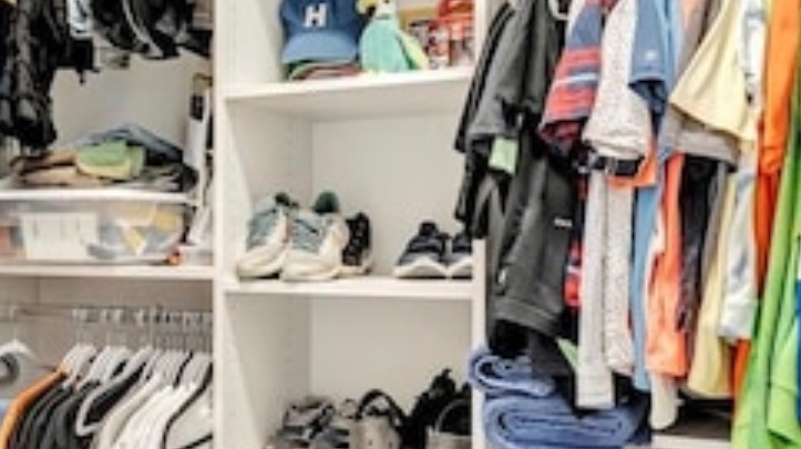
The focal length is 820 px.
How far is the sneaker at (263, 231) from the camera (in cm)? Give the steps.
Edges: (279, 193), (254, 280)
Actual size parallel to the image plane ≈ 17.7 cm
Apparent size = √((279 − 254)² + (280 − 193)²) = 91 px
Distance from the camera = focal length × actual size / apparent size = 820 × 17.7 / 91 = 159.5 cm
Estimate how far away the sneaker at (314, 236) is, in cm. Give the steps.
Edges: (326, 191), (309, 282)
Actual size parallel to the image plane ≈ 18.1 cm
Apparent size = √((326 − 309)² + (282 − 191)²) = 93 px
Distance from the camera = focal length × actual size / apparent size = 820 × 18.1 / 93 = 159.6 cm
